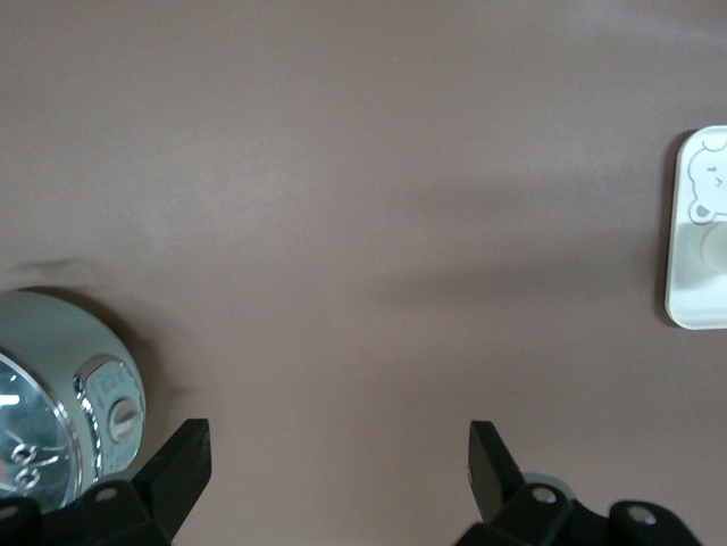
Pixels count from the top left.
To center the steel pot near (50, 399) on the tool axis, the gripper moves 25.1 cm left and 5.5 cm down.
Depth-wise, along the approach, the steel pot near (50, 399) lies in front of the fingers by 19.1 cm.
